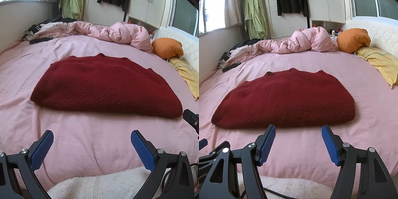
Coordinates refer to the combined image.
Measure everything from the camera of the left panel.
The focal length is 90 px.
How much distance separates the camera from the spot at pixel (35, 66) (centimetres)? 31.8 centimetres.
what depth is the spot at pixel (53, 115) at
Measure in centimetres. 19.6 centimetres.
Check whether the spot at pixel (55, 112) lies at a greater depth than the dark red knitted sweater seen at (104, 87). No.
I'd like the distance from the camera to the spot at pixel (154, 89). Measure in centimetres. 29.5 centimetres.
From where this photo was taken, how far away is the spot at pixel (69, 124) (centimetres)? 18.9 centimetres.
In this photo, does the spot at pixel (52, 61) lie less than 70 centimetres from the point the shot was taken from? Yes.
